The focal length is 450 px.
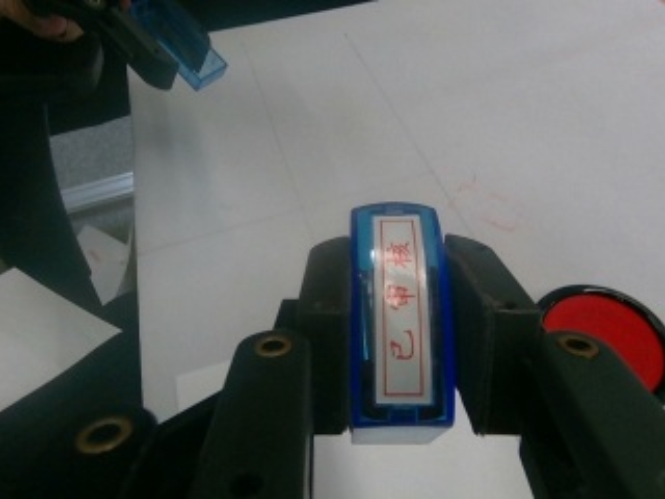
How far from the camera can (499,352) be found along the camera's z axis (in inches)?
2.88

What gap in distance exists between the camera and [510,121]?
33.0 centimetres

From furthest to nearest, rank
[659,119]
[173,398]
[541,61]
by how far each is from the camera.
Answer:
[541,61] > [659,119] > [173,398]

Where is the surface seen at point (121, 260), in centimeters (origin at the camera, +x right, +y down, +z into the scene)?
(-49.4, 2.7, 108.6)

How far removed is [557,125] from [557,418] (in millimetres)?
318

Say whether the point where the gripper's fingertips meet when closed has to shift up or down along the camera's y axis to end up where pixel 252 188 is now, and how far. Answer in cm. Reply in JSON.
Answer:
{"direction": "up", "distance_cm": 4.9}

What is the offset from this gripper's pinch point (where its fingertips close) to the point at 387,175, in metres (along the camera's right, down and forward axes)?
(0.023, -0.057, 0.198)

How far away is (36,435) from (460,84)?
0.37 m

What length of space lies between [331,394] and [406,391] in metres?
0.01

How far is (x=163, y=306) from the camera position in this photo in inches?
10.38

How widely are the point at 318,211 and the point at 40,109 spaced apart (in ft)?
0.76

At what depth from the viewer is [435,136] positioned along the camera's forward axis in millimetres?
329

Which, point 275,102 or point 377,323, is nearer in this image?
point 377,323

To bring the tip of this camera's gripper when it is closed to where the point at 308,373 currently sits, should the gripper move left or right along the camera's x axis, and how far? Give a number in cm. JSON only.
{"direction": "left", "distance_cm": 1.8}

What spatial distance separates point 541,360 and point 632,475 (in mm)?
24

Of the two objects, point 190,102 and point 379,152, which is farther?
point 190,102

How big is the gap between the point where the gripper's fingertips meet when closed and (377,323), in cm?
2.7

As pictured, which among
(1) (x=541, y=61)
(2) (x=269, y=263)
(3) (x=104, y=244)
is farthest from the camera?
(3) (x=104, y=244)

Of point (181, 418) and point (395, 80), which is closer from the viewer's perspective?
point (181, 418)

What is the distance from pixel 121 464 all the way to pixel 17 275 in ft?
1.02

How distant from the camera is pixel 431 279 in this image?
3.54 inches

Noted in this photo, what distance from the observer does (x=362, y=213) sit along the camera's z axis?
0.332ft

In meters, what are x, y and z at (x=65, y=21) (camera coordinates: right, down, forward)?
(-0.144, -0.123, 0.250)

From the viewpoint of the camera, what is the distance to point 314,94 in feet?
1.22

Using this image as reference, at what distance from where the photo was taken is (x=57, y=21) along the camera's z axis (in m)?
0.25

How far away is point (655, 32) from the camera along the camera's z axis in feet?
1.25

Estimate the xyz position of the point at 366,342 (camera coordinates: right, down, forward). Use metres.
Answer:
(0.007, 0.018, 0.086)
